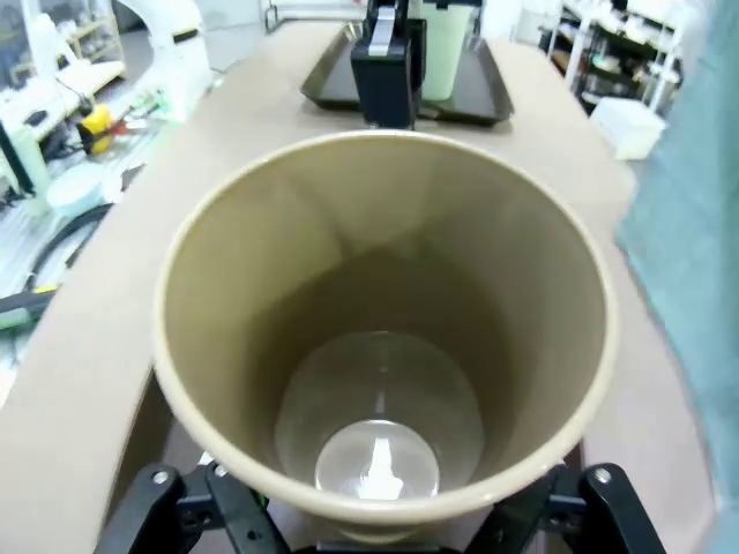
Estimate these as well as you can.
Prompt: How far into the scene is pixel 68,253, counting from the camera in mm?
Response: 538 millimeters

Prompt: From where this photo was taken, how far away is pixel 219,474 in mm?
Response: 92 millimeters

Prompt: Which is nearer in depth, pixel 510,120 or pixel 143,192?
Response: pixel 143,192

Prompt: How far away does pixel 495,103 sit from the point where this was shot in mm?
Response: 546 millimeters

Prompt: Would you say pixel 404,407 lies more than 400 millimeters from where the camera is? (Y/N)
Response: N

Prompt: How far do you reckon pixel 495,103 is from pixel 143,192 in mm?
Response: 478 millimeters

